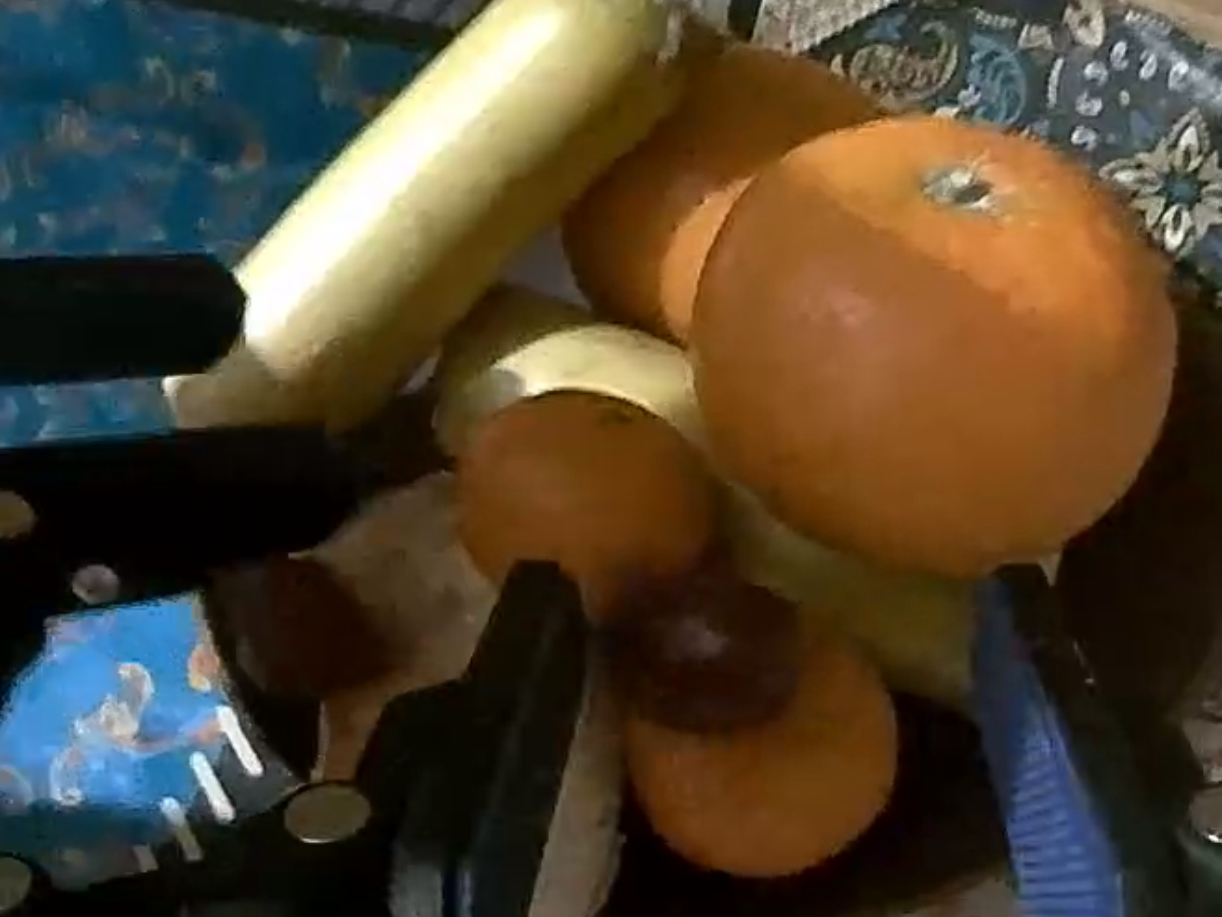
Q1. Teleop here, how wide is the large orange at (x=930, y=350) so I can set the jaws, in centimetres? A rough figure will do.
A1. I'd say 6 cm.

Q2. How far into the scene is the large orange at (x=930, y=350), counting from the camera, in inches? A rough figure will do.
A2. That's 5 in.

